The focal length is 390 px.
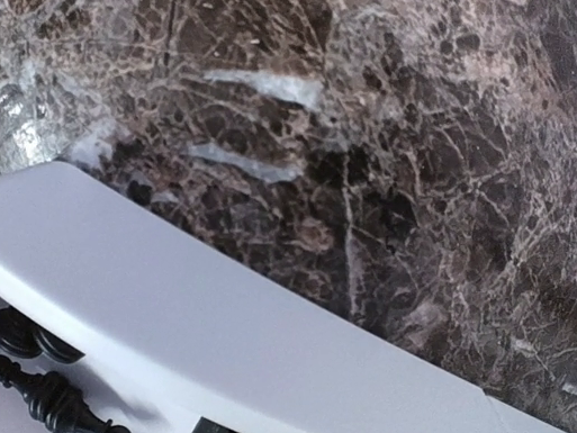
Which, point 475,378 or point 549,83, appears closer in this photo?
point 549,83

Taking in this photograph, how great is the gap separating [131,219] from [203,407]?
0.132 ft

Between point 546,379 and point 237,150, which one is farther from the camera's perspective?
point 546,379

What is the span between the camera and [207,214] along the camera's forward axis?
0.08 metres

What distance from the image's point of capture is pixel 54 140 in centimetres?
7.6

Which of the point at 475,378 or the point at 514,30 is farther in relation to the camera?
the point at 475,378

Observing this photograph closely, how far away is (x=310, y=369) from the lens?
0.06 meters

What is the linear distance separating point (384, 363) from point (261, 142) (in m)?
0.05

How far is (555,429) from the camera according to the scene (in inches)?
4.08

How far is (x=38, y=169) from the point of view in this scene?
67 millimetres

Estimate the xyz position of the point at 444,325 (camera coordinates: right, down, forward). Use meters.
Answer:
(0.040, 0.028, 0.091)

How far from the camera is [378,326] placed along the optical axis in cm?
9.1

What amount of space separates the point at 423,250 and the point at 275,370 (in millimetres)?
46

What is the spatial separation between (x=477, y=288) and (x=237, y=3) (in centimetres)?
8.5

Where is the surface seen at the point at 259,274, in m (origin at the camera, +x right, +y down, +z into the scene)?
(-0.006, 0.013, 0.082)

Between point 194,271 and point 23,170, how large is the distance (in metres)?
0.04

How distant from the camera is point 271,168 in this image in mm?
79

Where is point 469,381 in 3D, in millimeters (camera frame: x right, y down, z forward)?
(54, 48, 98)

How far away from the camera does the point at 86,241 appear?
0.06 m

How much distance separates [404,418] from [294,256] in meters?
0.04

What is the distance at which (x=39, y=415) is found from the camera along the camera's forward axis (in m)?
0.08
